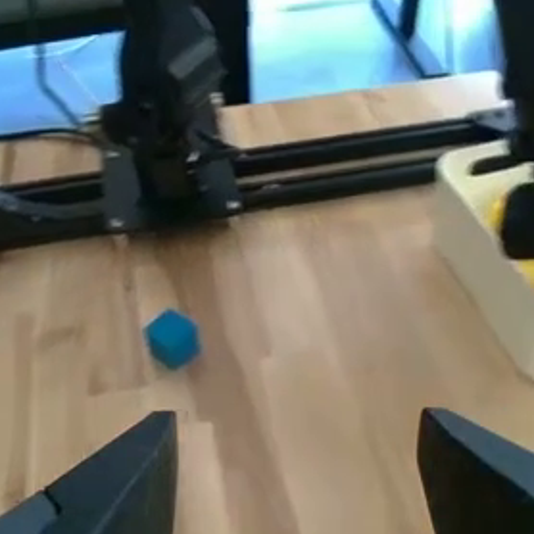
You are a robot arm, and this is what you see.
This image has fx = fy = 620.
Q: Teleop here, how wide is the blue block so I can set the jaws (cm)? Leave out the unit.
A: 4.2
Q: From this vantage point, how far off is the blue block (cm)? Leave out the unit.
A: 47.4
